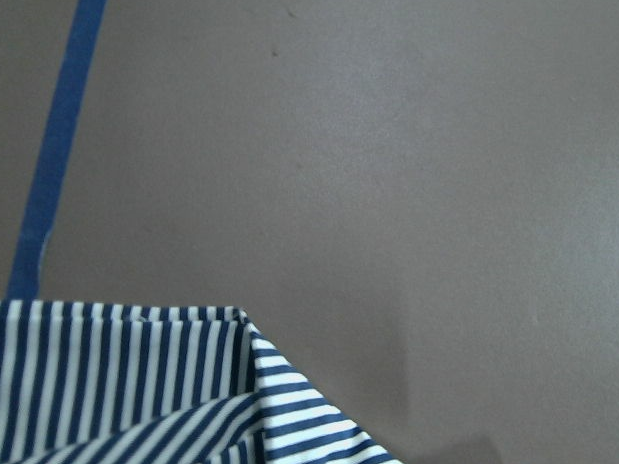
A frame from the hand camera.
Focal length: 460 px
(1) I need the depth offset of the spot at x=529, y=30 relative to the spot at x=43, y=247, please.
Solution: about 0.074 m
(2) depth from camera for the spot at x=409, y=66
Solution: about 0.214 m
(3) Quick one: depth of the spot at x=204, y=389?
Solution: about 0.163 m
(4) Find the depth of the spot at x=36, y=403.
Solution: about 0.150 m
(5) How far would I have to move to get from the spot at x=164, y=245 to the spot at x=204, y=389 in a straight line?
Solution: about 0.054 m
(6) Estimate how far from the lens the spot at x=215, y=160 is.
Solution: about 0.184 m
(7) The spot at x=164, y=245 — depth?
Solution: about 0.172 m
